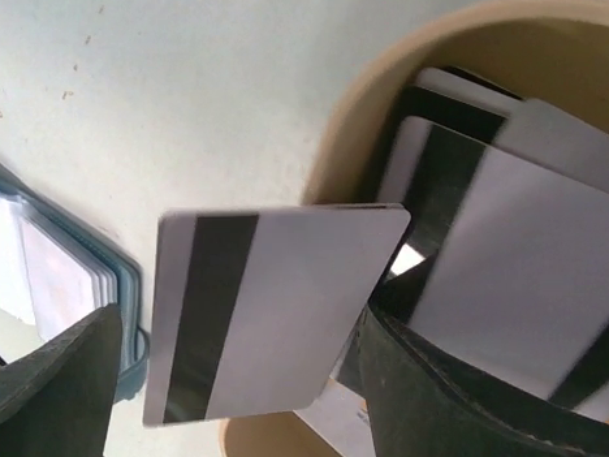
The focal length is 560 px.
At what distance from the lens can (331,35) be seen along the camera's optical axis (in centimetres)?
14.7

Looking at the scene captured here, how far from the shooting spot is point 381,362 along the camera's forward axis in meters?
0.129

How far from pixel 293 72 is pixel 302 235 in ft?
0.194

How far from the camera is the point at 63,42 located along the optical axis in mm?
202

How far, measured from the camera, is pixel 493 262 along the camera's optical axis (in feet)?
0.412

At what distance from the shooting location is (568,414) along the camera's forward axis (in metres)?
0.084

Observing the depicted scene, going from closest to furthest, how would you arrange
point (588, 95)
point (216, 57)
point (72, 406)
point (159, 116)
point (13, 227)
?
1. point (72, 406)
2. point (588, 95)
3. point (216, 57)
4. point (159, 116)
5. point (13, 227)

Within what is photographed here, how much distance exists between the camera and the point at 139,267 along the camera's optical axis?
0.244 m

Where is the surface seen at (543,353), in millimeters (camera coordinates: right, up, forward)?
(53, -28, 130)

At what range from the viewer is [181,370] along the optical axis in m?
0.134

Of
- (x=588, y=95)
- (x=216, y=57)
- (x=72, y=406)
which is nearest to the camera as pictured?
(x=72, y=406)

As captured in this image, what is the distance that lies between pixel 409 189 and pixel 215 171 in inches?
3.31

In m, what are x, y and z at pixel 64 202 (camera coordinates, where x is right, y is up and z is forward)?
(-0.113, 0.012, 0.254)

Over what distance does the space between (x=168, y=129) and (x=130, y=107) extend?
0.060 feet

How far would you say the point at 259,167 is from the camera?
0.591 feet

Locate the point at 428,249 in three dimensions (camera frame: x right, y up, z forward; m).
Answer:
(0.028, -0.005, 0.132)

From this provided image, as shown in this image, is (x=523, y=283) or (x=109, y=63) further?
(x=109, y=63)

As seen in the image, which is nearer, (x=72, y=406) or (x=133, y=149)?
(x=72, y=406)

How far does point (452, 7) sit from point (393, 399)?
0.282ft

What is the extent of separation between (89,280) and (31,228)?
0.141 ft

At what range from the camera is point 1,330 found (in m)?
0.382

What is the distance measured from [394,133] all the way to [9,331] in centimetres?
35.3
